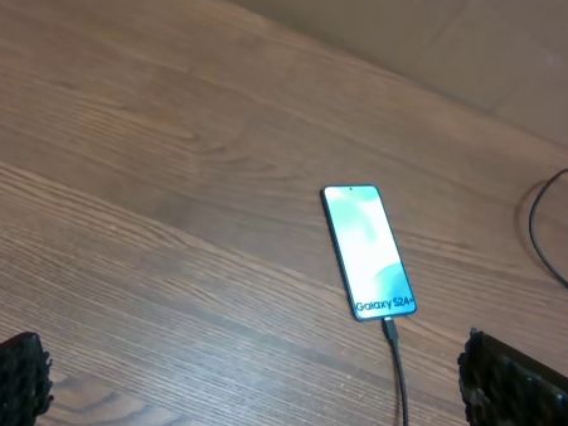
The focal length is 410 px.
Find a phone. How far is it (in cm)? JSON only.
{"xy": [373, 269], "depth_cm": 45.0}
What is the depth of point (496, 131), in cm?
62.1
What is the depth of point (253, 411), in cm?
36.3
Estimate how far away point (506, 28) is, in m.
0.53
